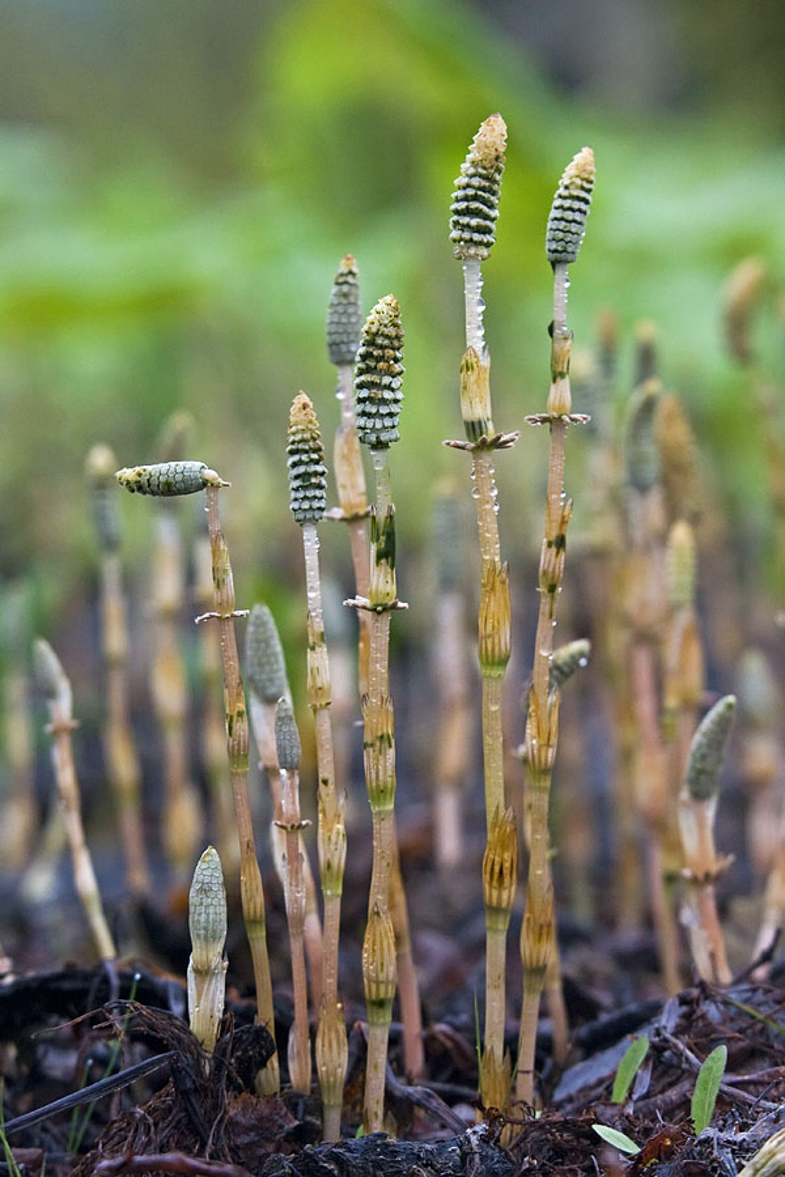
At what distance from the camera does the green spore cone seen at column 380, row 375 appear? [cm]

I'd say 28.8 cm.

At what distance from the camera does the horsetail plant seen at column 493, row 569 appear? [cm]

I'd say 30.1 cm.

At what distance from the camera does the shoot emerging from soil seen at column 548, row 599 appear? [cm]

I'd say 30.9 cm.

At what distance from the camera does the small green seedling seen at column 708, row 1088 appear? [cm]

I'd say 30.5 cm.

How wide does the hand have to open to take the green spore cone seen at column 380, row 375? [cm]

I'd put it at 0.7 cm.

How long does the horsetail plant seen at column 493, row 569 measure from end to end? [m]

0.165 m.

